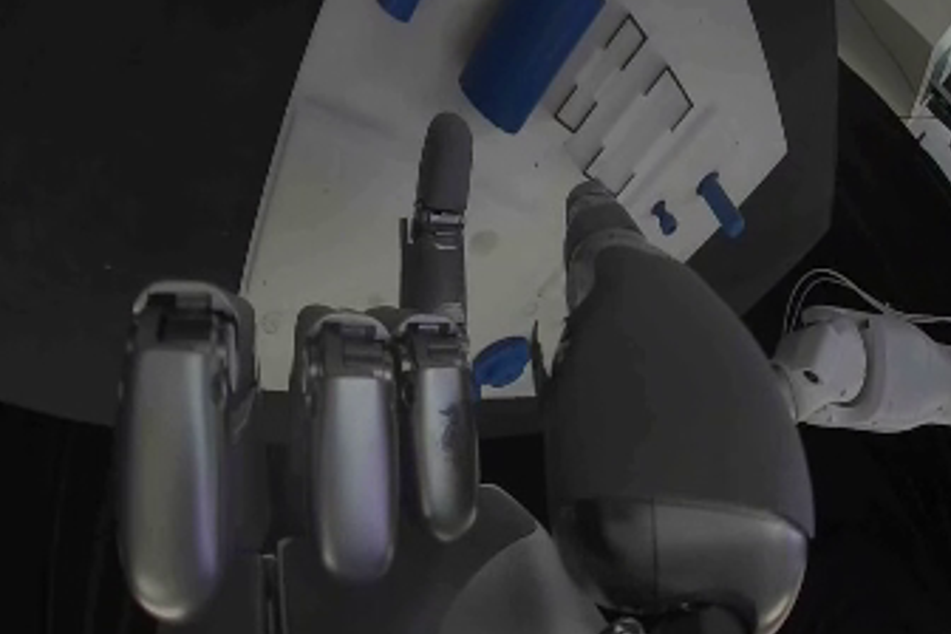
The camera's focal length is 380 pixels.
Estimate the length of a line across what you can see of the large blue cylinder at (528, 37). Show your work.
True size: about 2.9 cm
Opposite edges: (497, 17), (564, 60)
Size in the image = sqrt((564 - 497)^2 + (60 - 17)^2) = 80 px
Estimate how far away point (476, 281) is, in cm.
25.2
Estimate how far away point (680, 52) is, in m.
0.185
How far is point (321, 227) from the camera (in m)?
0.181
